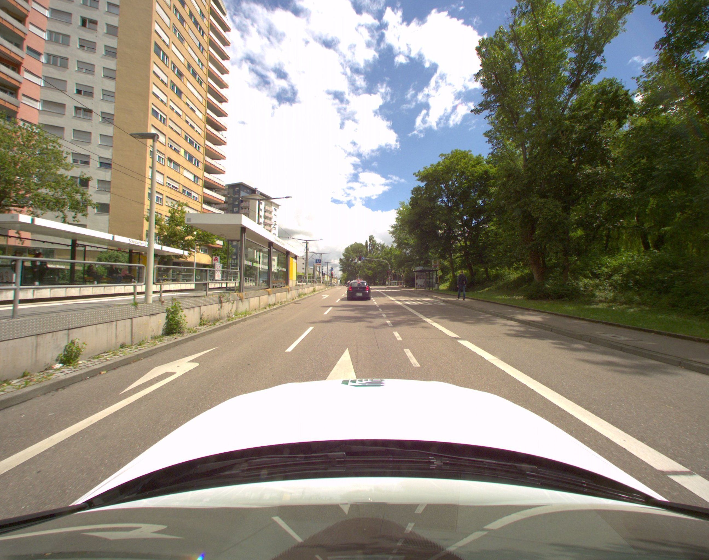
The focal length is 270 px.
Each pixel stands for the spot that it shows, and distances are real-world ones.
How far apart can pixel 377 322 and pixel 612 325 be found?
6881mm

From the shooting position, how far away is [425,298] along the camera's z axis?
2018 cm

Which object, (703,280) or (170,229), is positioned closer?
(703,280)

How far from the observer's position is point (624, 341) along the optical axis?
583cm

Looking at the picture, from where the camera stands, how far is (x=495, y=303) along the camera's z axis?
1422 centimetres

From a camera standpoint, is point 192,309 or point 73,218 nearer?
point 192,309

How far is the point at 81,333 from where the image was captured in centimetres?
465

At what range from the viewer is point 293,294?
64.0ft

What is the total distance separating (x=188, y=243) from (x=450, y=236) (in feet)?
103

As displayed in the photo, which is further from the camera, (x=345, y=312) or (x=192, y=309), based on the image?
(x=345, y=312)

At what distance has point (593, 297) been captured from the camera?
536 inches

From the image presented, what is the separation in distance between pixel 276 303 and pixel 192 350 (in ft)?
30.2

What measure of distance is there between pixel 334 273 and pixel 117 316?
49.6 meters

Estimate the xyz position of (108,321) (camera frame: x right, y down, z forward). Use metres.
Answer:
(-4.83, 0.82, 5.10)

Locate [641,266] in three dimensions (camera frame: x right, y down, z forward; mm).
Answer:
(14768, -610, 13871)

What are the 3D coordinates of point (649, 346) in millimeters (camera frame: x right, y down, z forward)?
(5914, 1367, 5410)

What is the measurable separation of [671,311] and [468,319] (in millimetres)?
8100

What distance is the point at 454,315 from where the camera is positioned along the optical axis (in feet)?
35.2

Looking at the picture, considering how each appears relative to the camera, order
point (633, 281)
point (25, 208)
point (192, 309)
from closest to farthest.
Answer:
point (192, 309) < point (633, 281) < point (25, 208)

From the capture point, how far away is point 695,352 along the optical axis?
498cm

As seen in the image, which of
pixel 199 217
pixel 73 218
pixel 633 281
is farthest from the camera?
pixel 73 218

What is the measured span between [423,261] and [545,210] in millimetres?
25192

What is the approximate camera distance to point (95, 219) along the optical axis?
31.7 m
